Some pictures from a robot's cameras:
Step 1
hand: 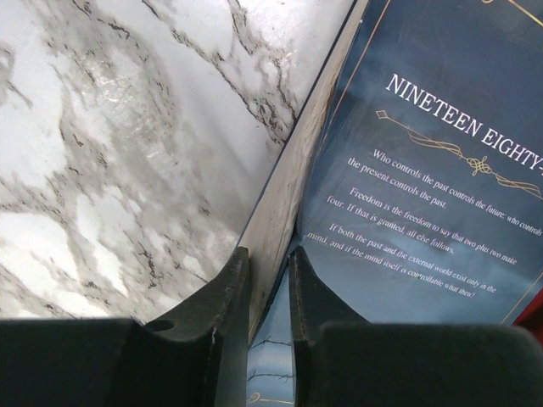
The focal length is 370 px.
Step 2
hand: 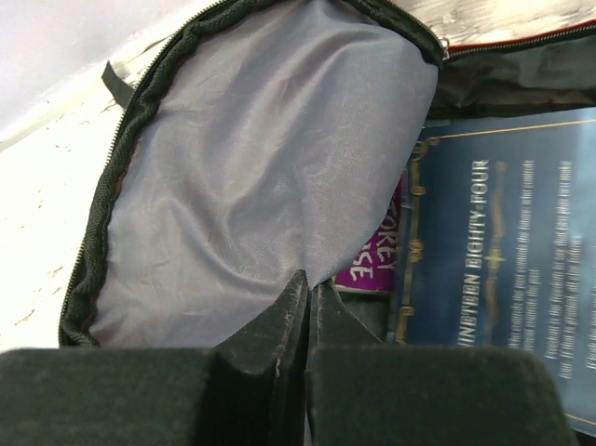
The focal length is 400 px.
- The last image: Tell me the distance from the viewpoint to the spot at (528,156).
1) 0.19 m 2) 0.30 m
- 1) 0.19 m
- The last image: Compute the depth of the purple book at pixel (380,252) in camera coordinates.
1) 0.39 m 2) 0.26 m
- 2) 0.26 m
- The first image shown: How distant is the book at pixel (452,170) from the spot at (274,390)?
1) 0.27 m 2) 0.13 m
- 2) 0.13 m
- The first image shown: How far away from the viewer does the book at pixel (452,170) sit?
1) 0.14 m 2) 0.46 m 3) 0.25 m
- 1) 0.14 m
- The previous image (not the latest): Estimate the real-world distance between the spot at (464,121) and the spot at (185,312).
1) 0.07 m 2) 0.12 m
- 2) 0.12 m
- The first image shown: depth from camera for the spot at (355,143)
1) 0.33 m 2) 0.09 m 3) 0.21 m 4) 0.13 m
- 4) 0.13 m
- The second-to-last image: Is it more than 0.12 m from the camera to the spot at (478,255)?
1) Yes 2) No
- 1) Yes
